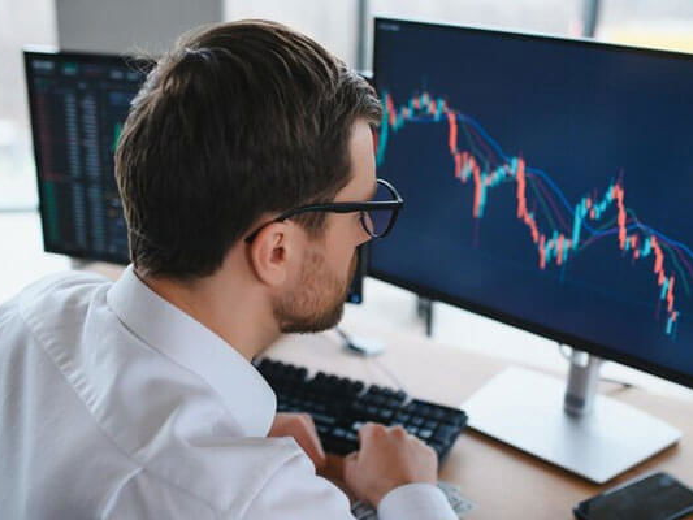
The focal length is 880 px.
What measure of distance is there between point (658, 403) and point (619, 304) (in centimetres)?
29

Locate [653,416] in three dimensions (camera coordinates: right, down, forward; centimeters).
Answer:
(46, 24, 131)

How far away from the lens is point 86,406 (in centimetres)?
82

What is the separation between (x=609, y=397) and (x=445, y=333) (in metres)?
1.97

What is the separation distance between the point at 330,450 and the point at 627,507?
1.27ft

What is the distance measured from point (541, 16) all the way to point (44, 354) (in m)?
3.59

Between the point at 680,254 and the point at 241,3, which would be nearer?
the point at 680,254

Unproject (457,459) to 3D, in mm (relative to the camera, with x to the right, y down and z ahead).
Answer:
(151, 273, 1197)

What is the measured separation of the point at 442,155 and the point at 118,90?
21.8 inches

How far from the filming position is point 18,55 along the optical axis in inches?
168

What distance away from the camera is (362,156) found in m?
0.94

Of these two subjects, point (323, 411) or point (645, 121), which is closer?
point (645, 121)

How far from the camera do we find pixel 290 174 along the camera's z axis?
86 cm

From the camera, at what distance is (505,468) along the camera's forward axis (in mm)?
1176

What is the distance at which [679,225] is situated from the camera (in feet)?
3.48

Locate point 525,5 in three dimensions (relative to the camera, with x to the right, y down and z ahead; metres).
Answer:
(0.84, -1.19, 4.08)

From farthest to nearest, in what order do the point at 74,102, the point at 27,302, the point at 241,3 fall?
the point at 241,3, the point at 74,102, the point at 27,302

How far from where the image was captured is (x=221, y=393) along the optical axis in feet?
2.90

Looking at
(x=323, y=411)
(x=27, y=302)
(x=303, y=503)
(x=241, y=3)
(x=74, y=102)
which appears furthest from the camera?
(x=241, y=3)

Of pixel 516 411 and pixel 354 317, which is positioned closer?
pixel 516 411

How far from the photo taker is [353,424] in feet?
4.01

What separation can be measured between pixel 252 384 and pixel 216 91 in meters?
0.31

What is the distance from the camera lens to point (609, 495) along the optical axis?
3.59ft
